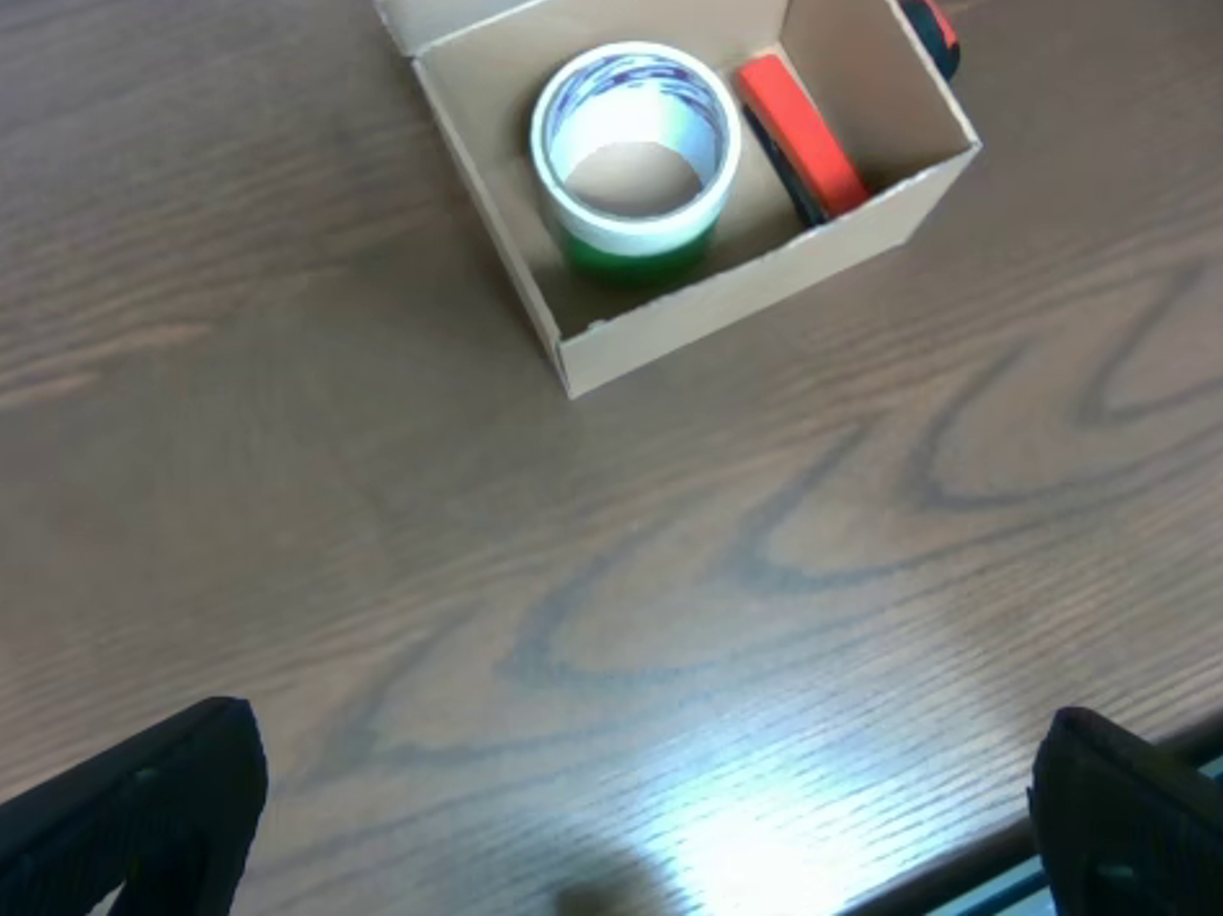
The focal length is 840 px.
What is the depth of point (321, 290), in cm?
42.3
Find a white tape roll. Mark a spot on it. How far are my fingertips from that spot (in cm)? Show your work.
Where the fingertips would meet: at (634, 748), depth ≈ 9.5 cm
White tape roll: at (633, 91), depth ≈ 38.8 cm
Ahead = object depth - fingertip depth = 38.8 - 9.5 = 29.3 cm
Right of the fingertips ≈ -0.4 cm
Down from the fingertips ≈ -20.1 cm
Distance = sqrt(ahead^2 + right^2 + down^2) = sqrt(29.3^2 + (-0.4)^2 + (-20.1)^2) = 35.5 cm
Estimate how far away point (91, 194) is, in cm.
42.9
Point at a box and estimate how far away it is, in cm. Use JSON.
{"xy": [486, 37], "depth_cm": 34.7}
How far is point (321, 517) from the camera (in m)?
0.405
